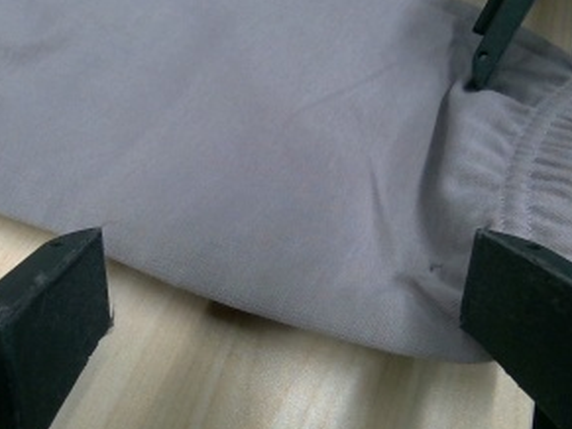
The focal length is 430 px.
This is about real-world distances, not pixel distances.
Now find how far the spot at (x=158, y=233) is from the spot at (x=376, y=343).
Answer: 6.9 cm
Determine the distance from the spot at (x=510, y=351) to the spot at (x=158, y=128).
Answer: 12.8 cm
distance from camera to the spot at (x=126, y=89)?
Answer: 16.4 cm
